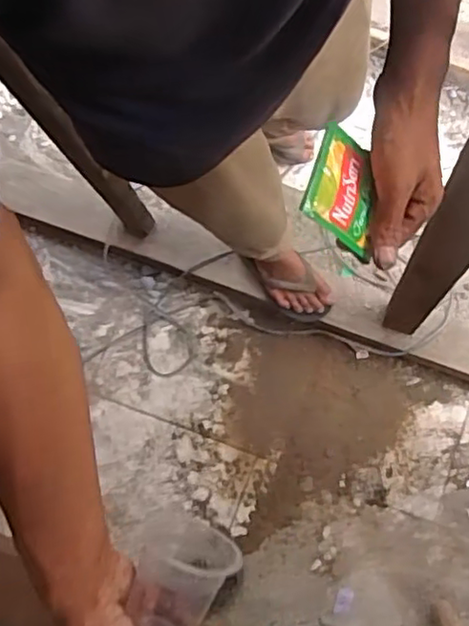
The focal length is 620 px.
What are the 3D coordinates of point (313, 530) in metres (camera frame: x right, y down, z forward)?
(0.174, 0.451, 1.338)

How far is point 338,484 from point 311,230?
0.549 m

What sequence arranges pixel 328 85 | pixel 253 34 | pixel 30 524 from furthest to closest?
pixel 328 85 → pixel 30 524 → pixel 253 34

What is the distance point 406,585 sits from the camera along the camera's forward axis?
1286 millimetres

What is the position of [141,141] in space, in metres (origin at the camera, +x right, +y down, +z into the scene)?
(-0.082, -0.159, 0.583)

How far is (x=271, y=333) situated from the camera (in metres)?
1.398

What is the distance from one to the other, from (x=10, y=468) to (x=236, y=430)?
3.142ft

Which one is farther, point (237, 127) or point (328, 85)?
point (328, 85)

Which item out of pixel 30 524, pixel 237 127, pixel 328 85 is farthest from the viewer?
pixel 328 85

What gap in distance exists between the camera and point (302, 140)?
4.553 ft

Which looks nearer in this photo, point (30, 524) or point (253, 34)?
point (253, 34)

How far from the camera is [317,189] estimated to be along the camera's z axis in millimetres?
419

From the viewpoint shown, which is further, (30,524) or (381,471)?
(381,471)

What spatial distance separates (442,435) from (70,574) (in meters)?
1.011

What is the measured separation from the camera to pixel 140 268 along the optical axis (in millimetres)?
1436

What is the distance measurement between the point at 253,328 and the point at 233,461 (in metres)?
0.285

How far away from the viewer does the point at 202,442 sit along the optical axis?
1.390 m

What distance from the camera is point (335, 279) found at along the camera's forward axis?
1.311 metres

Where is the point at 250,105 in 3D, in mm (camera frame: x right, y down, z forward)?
(16, -189, 557)

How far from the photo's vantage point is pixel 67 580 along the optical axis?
486mm

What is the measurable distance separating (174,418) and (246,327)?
0.245 metres

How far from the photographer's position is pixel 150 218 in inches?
54.46

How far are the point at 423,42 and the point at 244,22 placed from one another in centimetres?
12.1
